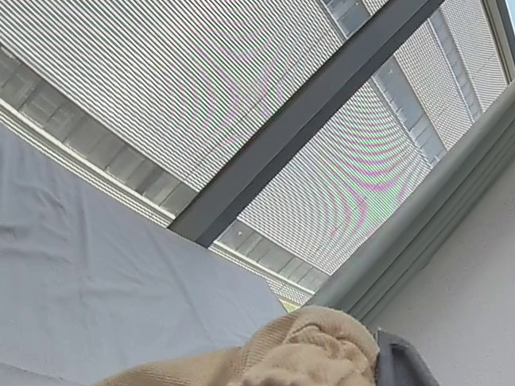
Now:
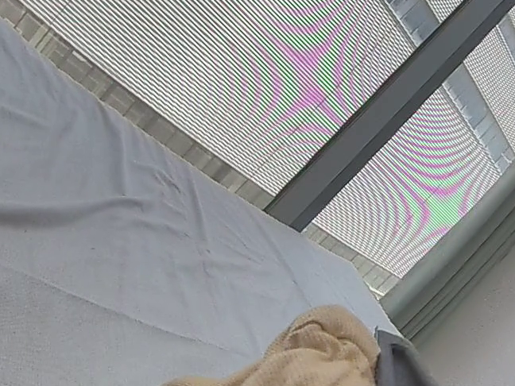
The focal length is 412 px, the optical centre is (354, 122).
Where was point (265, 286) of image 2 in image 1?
[152, 312]
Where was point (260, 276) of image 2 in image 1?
[148, 302]
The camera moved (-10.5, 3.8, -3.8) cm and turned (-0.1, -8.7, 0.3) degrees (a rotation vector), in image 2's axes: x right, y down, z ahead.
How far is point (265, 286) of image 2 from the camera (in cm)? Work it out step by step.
Match in image 1: (152, 312)
Lens distortion: too large to triangulate
Depth ~ 86.4 cm
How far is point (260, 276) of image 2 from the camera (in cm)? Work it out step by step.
Match in image 1: (148, 302)
Lens distortion: too large to triangulate
Depth ~ 88.4 cm
